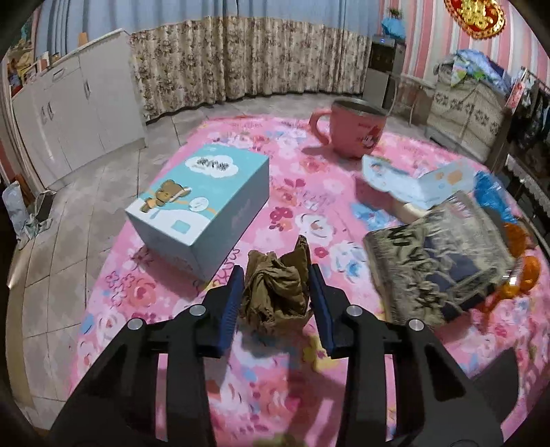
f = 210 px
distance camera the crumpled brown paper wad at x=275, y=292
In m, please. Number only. 0.106
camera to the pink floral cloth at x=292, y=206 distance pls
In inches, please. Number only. 7.9
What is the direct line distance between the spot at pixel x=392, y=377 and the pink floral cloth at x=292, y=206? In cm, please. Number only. 16.8
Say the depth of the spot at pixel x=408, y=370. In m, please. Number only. 0.045
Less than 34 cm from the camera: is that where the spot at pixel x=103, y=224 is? No.
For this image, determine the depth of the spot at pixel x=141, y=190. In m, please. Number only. 0.951
